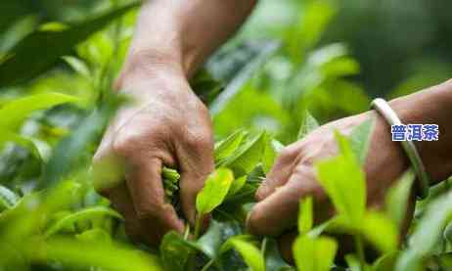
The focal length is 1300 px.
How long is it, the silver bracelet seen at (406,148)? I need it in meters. around 0.063 metres
